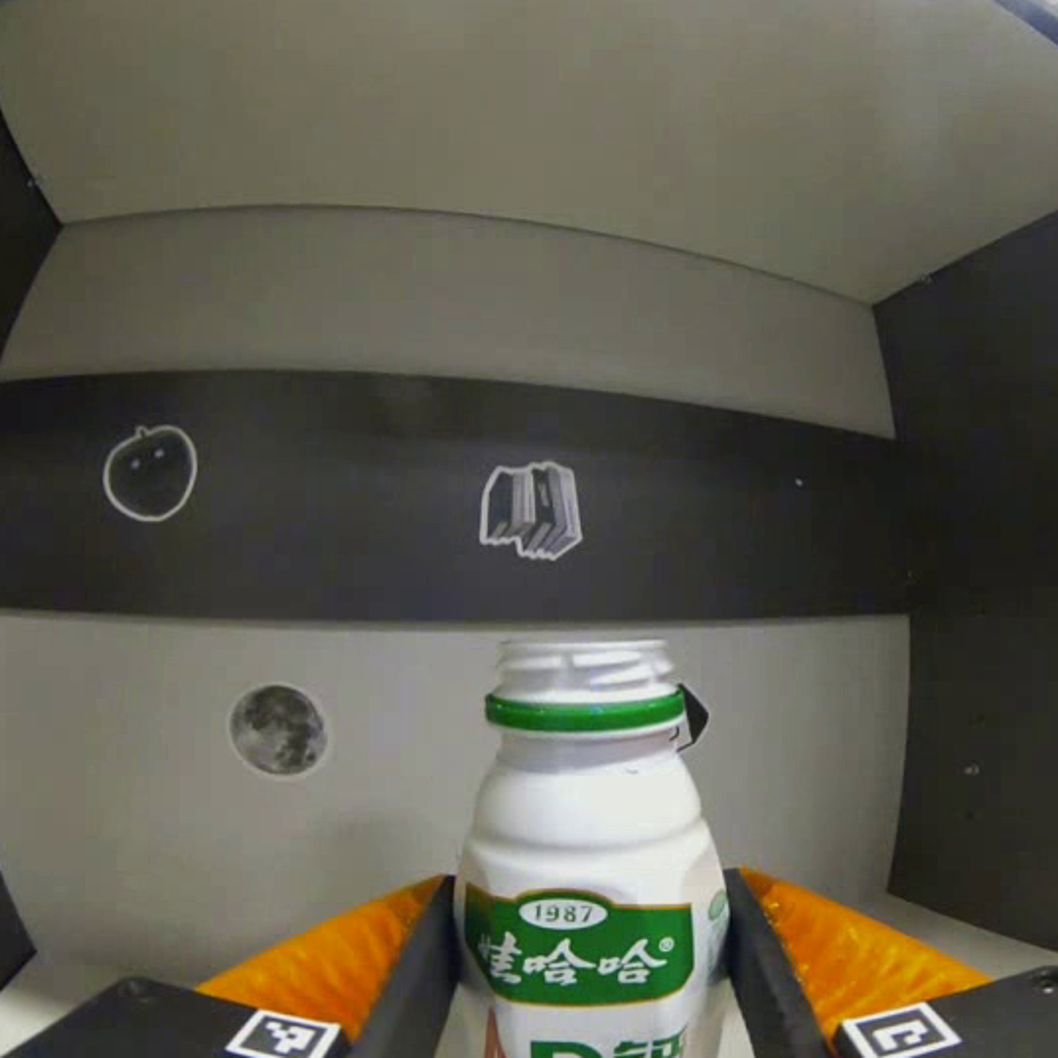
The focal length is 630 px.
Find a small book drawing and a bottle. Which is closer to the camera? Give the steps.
Small book drawing: at (529, 512), depth ≈ 26.3 cm
Bottle: at (587, 936), depth ≈ 9.7 cm
Compare the depths: 9.7 < 26.3
Closer: bottle
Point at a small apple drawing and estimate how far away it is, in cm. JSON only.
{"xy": [151, 472], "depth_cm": 21.2}
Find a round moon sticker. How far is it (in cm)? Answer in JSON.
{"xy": [279, 731], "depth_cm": 22.6}
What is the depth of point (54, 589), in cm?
19.5
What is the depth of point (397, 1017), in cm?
7.7
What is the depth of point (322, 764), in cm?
23.0
